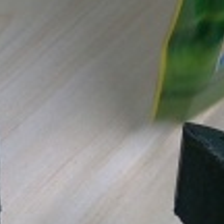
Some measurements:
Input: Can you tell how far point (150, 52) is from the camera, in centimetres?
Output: 23.4 centimetres
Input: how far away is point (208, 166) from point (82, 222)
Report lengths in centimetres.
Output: 8.0 centimetres
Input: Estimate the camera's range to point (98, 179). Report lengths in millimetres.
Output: 175 millimetres
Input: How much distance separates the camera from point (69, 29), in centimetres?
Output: 22.9 centimetres
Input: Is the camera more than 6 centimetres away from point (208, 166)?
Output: yes
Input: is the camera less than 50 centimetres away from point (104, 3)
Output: yes
